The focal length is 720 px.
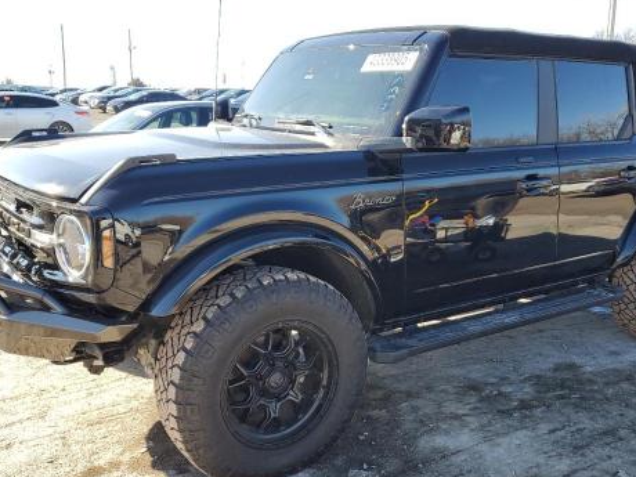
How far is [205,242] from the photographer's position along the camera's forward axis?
2.95 metres

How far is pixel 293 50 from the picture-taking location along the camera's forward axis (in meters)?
4.60

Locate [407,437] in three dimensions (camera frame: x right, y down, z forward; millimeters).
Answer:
(455, 1016, 3636)

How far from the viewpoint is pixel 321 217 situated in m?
3.23

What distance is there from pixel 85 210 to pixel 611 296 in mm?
3379

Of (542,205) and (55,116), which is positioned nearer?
(542,205)

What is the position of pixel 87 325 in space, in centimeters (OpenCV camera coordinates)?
(-89, 34, 281)

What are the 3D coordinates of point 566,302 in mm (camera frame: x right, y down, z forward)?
(1536, 393, 4372)

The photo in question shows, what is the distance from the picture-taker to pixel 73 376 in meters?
4.33

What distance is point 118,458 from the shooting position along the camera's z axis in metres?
3.45

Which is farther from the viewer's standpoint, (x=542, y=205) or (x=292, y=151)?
(x=542, y=205)

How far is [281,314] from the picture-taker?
307cm

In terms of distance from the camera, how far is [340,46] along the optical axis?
422cm

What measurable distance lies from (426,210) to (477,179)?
0.39 m

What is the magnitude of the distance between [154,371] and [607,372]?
2.95 meters

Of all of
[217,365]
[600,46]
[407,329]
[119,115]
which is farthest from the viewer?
[119,115]

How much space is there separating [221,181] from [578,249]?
2.47 meters

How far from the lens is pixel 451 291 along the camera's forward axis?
3832 millimetres

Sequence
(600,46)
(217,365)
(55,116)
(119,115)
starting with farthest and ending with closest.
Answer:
(55,116)
(119,115)
(600,46)
(217,365)

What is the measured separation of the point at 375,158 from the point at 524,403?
1.73 meters

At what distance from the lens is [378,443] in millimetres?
3585

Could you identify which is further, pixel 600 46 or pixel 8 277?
pixel 600 46

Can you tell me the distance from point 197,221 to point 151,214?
19 cm
